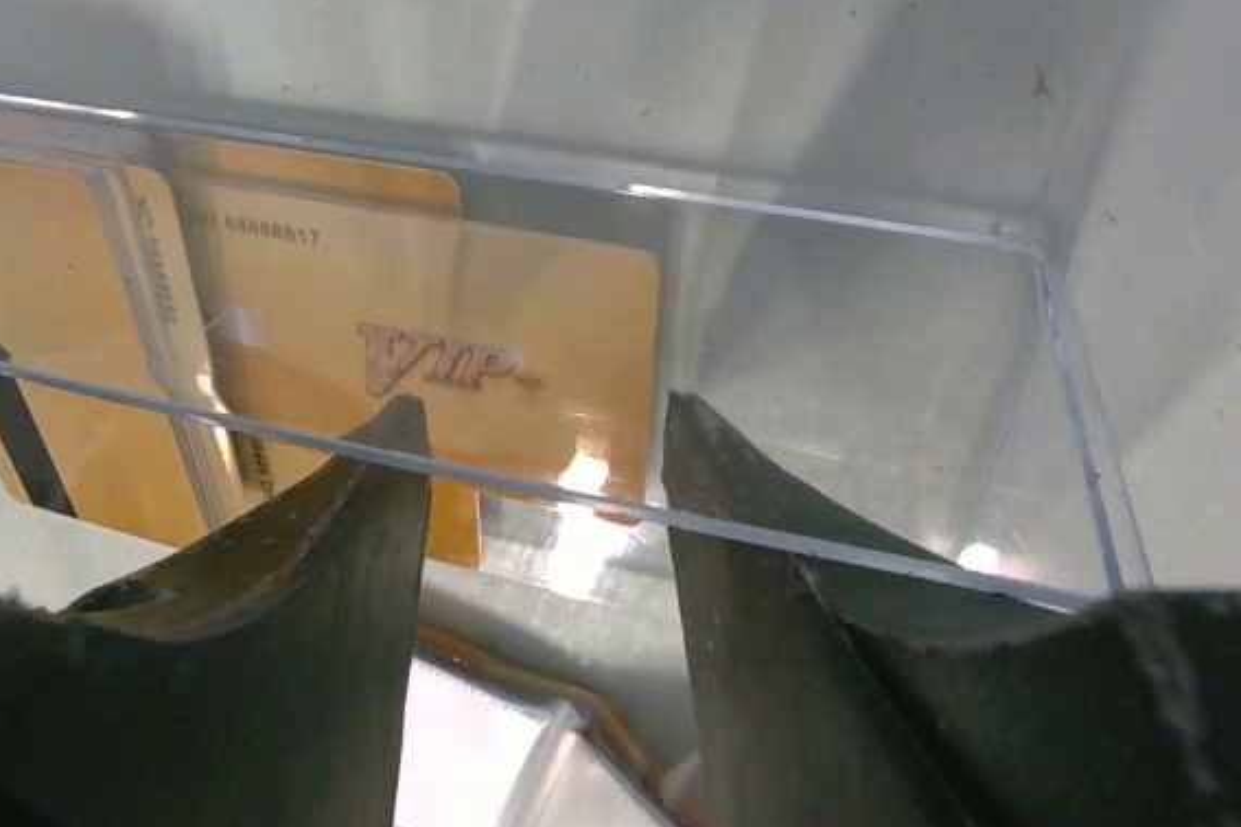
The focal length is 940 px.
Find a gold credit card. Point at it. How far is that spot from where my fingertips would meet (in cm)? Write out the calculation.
Where the fingertips would meet: at (544, 421), depth ≈ 14.9 cm
Gold credit card: at (368, 303), depth ≈ 14.9 cm
Ahead = object depth - fingertip depth = 14.9 - 14.9 = 0.0 cm
Right of the fingertips ≈ -2.8 cm
Down from the fingertips ≈ -1.9 cm
Distance = √(ahead² + right² + down²) = √(0.0² + (-2.8)² + (-1.9)²) = 3.4 cm
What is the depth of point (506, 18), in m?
0.128
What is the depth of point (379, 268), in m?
0.147
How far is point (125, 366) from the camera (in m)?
0.159
